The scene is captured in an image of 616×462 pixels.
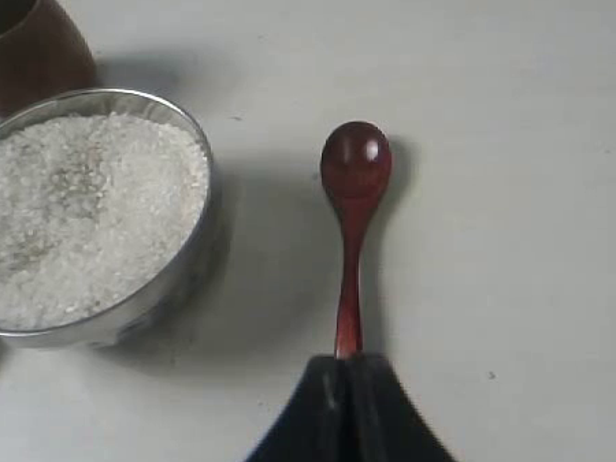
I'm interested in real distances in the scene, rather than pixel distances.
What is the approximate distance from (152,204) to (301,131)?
0.115m

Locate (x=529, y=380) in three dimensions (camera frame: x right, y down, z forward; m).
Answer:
(0.100, 0.068, 0.301)

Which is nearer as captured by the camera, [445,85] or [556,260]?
[556,260]

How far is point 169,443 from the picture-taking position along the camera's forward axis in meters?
0.317

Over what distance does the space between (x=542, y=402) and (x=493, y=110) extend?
174mm

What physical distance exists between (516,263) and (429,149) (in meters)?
0.086

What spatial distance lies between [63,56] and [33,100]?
0.031 m

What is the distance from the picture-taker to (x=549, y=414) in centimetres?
29.1

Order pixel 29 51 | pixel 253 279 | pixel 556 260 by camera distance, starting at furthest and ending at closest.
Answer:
1. pixel 29 51
2. pixel 253 279
3. pixel 556 260

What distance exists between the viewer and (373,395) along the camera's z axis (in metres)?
0.099

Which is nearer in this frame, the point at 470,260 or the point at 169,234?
the point at 169,234

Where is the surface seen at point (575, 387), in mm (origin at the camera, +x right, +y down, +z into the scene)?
(119, 70, 295)

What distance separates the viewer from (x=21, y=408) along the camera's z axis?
1.116ft

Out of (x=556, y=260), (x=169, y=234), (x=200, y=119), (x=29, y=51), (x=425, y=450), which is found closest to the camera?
(x=425, y=450)

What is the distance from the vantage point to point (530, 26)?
418 millimetres

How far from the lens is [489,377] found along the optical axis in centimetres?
30.4

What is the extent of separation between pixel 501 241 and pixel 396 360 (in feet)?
0.274

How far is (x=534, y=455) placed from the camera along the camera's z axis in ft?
0.930

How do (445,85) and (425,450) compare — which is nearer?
(425,450)

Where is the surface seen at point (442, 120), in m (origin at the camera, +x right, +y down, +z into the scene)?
(0.079, -0.065, 0.390)

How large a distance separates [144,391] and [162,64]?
226mm

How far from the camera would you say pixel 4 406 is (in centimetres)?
34.2

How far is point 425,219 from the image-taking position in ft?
1.167
